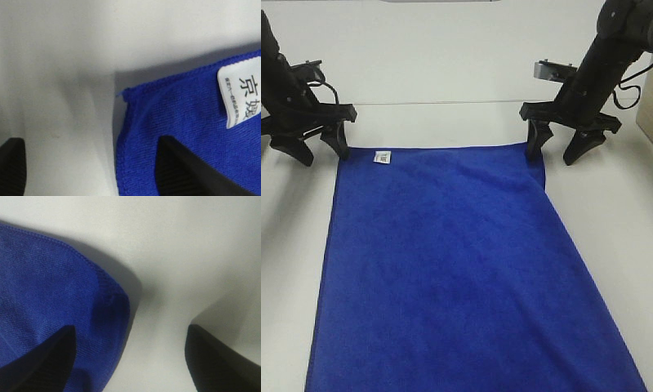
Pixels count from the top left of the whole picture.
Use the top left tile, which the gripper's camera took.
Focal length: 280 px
<question>Tell me the end-effector-frame translation to the tag located at x=244, y=92. Give it in cm.</question>
<answer>7.6 centimetres to the right; 1.9 centimetres up; 2.6 centimetres forward.</answer>
<question>my fingertips and the towel located at x=177, y=130, less than 3 centimetres apart? Answer yes or no.</question>
<answer>No.</answer>
